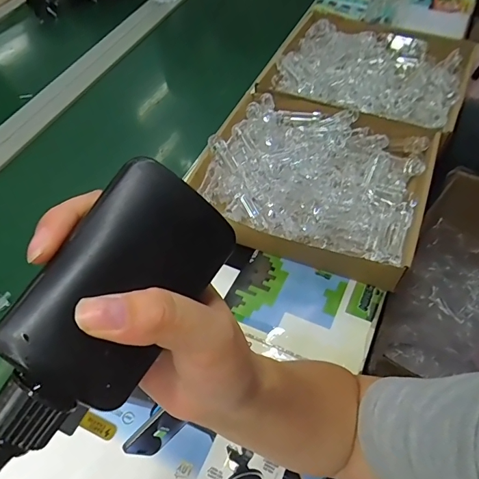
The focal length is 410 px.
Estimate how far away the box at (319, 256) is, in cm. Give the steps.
Opposite edges: (193, 166), (422, 223)
True size ≈ 33.9 cm
Apparent size = √((422 - 193)² + (223 - 166)²) = 236 px
Depth = focal length · true size / apparent size = 410 · 33.9 / 236 = 58.9 cm
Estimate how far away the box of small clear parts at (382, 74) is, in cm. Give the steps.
Opposite edges: (279, 59), (461, 99)
True size ≈ 33.8 cm
Apparent size = √((461 - 279)² + (99 - 59)²) = 186 px
Depth = focal length · true size / apparent size = 410 · 33.8 / 186 = 74.5 cm
